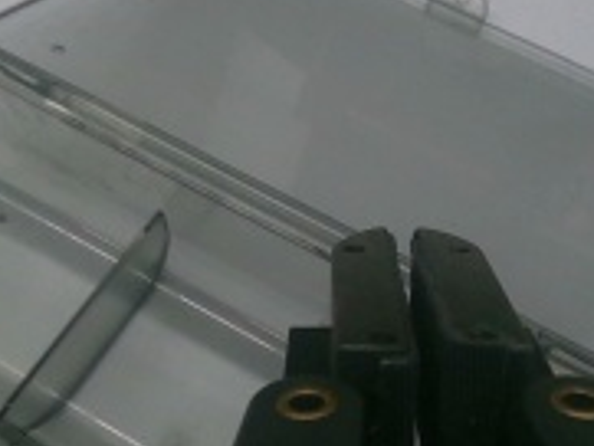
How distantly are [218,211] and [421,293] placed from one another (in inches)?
3.50

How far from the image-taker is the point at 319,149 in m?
0.217

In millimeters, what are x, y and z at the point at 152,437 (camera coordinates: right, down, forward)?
(-35, 52, 172)

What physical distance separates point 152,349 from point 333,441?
0.125m

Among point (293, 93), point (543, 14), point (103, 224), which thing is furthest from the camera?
point (543, 14)

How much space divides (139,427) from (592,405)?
12.9cm

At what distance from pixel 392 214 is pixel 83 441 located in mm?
102

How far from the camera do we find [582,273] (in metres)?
0.200

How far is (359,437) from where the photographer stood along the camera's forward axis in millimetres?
66

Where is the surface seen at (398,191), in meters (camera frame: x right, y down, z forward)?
(0.030, -0.009, 0.210)

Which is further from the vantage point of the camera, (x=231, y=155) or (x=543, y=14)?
(x=543, y=14)

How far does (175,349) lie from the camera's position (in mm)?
184

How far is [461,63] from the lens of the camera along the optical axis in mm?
238

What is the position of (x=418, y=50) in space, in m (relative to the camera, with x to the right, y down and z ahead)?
(0.041, -0.058, 0.239)

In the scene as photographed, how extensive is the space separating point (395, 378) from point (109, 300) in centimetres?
11.2

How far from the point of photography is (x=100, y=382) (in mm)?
178

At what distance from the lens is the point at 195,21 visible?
24.1 cm

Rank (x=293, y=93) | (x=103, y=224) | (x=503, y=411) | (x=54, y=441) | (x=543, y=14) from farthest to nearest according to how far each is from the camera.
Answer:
(x=543, y=14) → (x=293, y=93) → (x=103, y=224) → (x=54, y=441) → (x=503, y=411)

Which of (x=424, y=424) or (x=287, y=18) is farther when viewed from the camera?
(x=287, y=18)

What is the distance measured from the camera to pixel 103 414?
174 millimetres

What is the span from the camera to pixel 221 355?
0.603 ft

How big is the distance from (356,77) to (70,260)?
106 mm

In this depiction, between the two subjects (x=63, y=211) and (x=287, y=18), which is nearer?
(x=63, y=211)
